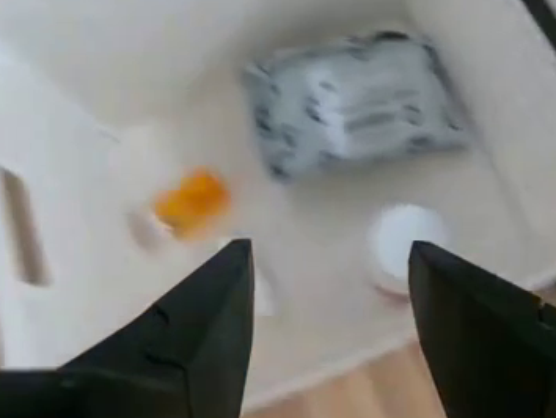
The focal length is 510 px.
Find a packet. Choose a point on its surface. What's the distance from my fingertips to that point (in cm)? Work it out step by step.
Where the fingertips would meet: at (339, 260), depth ≈ 10.9 cm
Packet: at (358, 101), depth ≈ 43.8 cm
Ahead = object depth - fingertip depth = 43.8 - 10.9 = 32.9 cm
Right of the fingertips ≈ 4.9 cm
Down from the fingertips ≈ -8.1 cm
Straight-line distance = √(ahead² + right² + down²) = √(32.9² + 4.9² + (-8.1)²) = 34.2 cm
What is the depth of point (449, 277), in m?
0.085
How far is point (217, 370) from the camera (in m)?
0.073
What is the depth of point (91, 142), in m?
0.481
